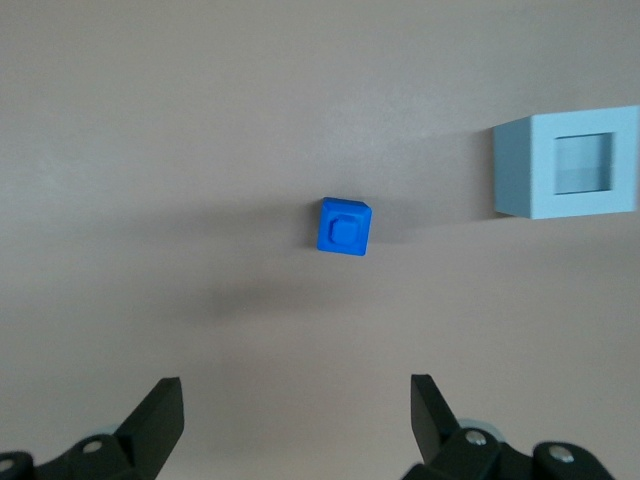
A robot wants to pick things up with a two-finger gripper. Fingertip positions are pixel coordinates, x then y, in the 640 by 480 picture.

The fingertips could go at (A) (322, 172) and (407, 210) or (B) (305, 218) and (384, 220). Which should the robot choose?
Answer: B

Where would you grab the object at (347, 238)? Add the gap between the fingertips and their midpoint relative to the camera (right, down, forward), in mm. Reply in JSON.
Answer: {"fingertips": [[308, 222], [377, 230]], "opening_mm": 68, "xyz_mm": [18, -14, 375]}

